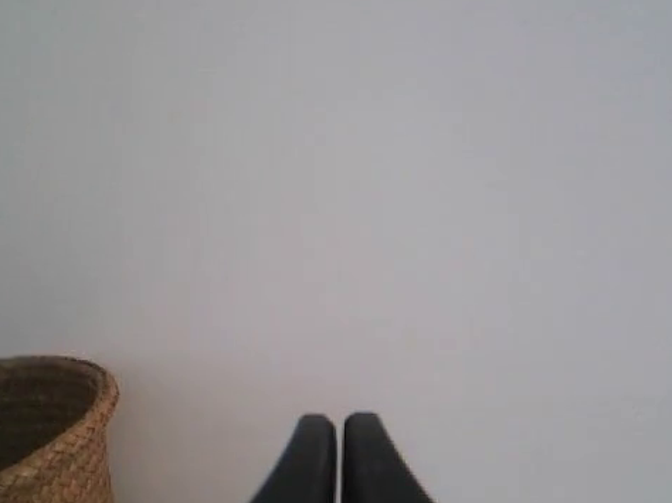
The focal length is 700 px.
Input: Q: how far are the fingertips from the wicker basket at (2, 496)? I need it in inches.
Output: 14.7 inches
